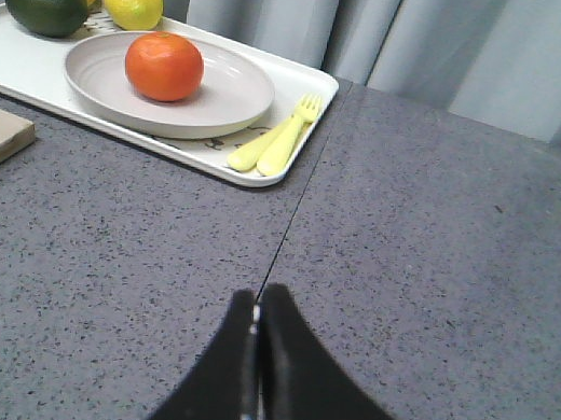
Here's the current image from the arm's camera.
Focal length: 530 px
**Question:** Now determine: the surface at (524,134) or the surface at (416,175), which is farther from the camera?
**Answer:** The surface at (524,134).

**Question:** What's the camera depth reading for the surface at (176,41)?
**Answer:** 47.7 cm.

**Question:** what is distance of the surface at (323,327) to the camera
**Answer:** 33.3 cm.

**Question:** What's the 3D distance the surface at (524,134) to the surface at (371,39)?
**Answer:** 22.3 cm.

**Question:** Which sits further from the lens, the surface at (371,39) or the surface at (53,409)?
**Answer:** The surface at (371,39).

